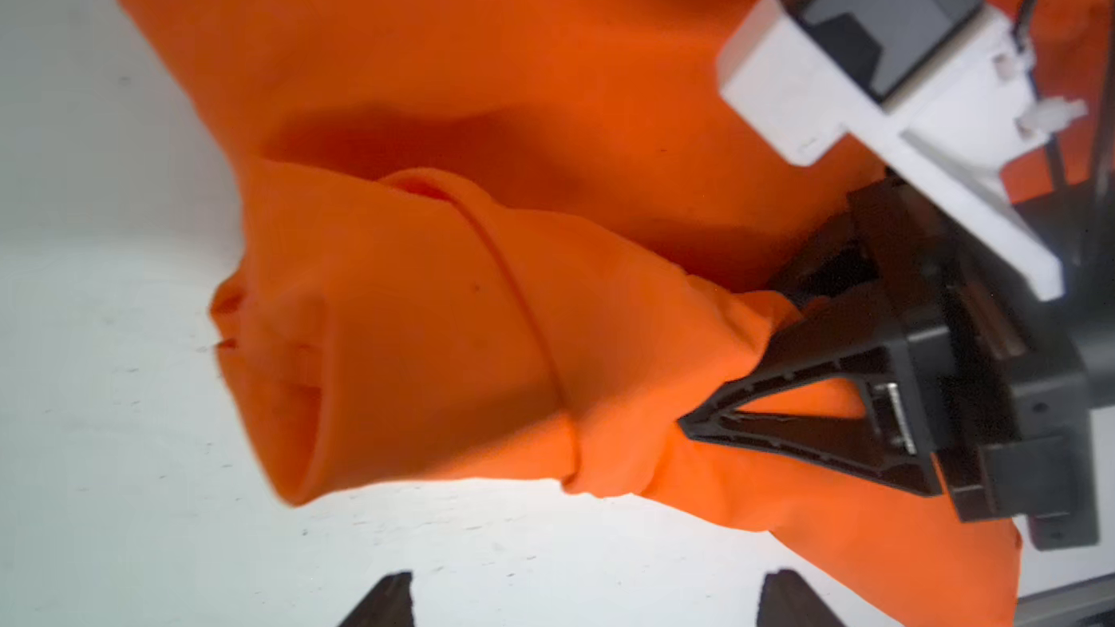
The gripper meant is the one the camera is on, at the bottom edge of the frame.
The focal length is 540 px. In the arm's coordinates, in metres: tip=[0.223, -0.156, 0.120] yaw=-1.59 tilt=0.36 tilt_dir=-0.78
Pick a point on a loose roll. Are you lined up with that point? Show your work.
Loose roll: at (418, 359)
Going straight down, the gripper lands at: (561, 487)
Offset right in the picture ≈ -0.029 m
Offset up in the picture ≈ 0.035 m
Picture right, in the arm's axes = (cos(yaw), sin(yaw)) = (cos(-1.59), sin(-1.59)) = (-0.019, -1.000)
Picture up, in the arm's axes = (-sin(yaw), cos(yaw)) = (1.000, -0.019)
Move = offset right * picture right + offset up * picture up = -0.029 * (-0.019, -1.000) + 0.035 * (1.000, -0.019) = (0.036, 0.028) m
New position = tip + move = (0.223, -0.156) + (0.036, 0.028) = (0.259, -0.128) m
Length of the move = sqrt(0.036^2 + 0.028^2) = 0.046 m
Lined up (within 0.02 m)? 0.046 >= 0.02, so no
